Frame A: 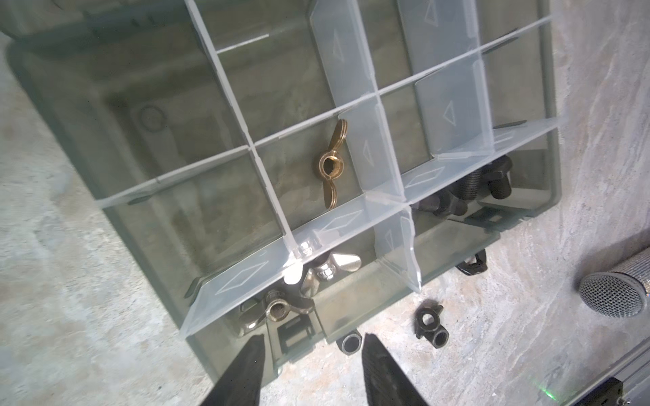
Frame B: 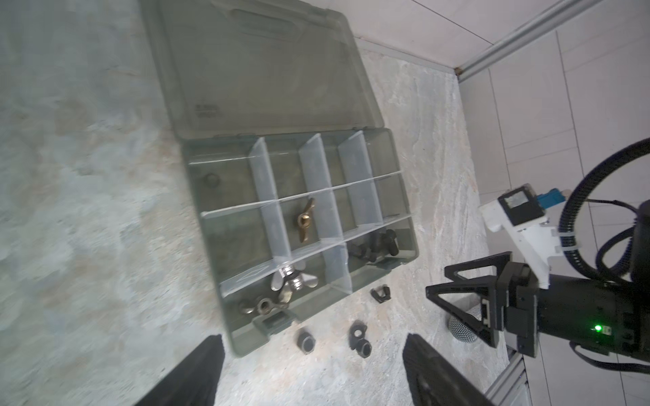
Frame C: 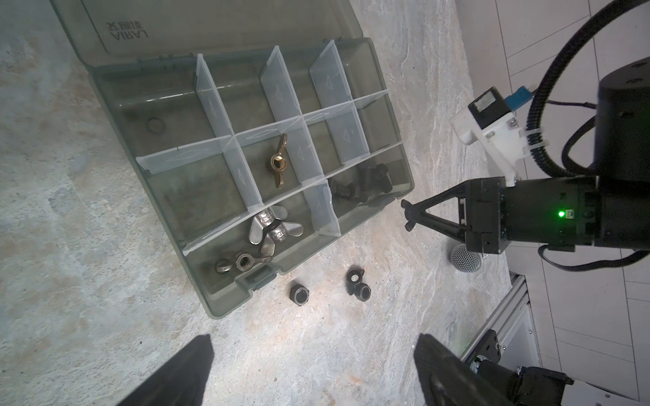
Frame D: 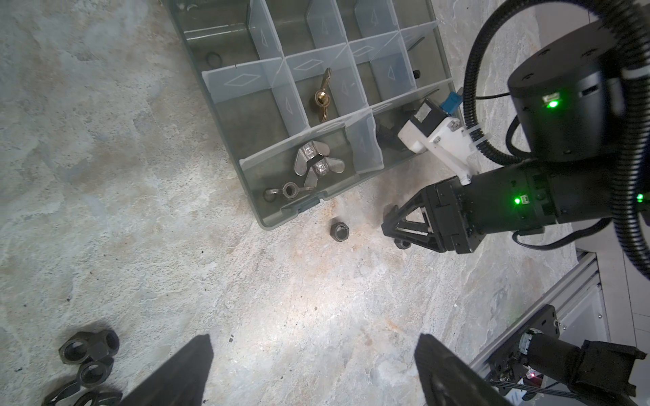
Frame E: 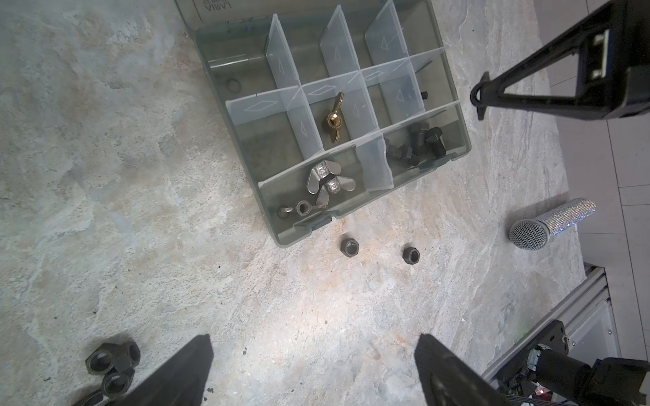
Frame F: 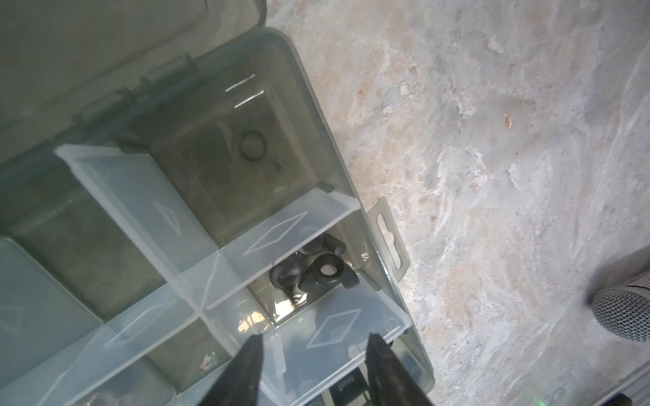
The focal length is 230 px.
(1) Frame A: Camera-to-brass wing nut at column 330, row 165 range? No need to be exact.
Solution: The depth is 18cm.
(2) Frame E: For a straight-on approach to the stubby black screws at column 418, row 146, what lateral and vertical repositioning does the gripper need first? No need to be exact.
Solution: I'd say 15cm to the right and 3cm up.
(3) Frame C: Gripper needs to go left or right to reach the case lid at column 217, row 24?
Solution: Left for the case lid at column 217, row 24.
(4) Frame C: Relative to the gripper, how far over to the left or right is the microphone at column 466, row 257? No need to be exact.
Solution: Close to 29cm to the right.
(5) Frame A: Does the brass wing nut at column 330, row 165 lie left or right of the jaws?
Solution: Pretty sure it's right.
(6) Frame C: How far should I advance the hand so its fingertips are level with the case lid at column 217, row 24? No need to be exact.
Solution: Approximately 25cm.
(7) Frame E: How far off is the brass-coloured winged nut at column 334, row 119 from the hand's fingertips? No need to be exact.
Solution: 25cm, roughly.
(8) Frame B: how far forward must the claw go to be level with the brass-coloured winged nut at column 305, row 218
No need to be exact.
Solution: Approximately 22cm.
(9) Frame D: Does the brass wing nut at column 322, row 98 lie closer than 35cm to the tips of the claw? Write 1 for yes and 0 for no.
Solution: 1
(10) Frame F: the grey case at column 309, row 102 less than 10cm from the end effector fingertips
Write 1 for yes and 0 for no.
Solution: 0
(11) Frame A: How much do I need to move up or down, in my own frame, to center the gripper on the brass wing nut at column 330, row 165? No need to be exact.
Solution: The brass wing nut at column 330, row 165 is 4cm up.
